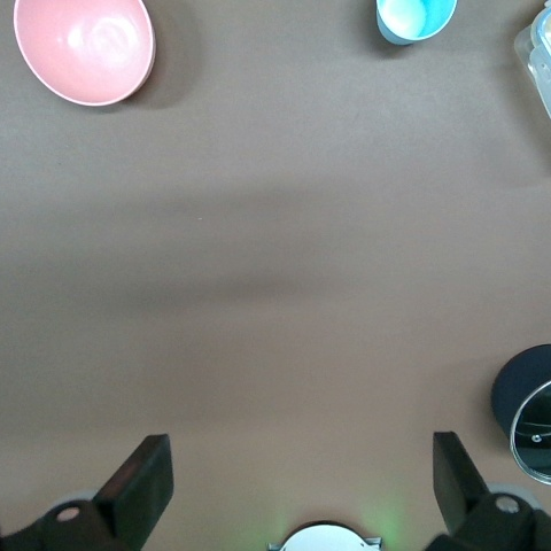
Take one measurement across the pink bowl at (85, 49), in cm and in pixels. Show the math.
True size ≈ 12.7 cm
Opposite edges: (22, 53), (154, 53)
Size in pixels = 154 - 22 = 132 px
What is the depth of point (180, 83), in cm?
50.9
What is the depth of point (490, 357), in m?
0.618
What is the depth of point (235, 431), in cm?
64.6
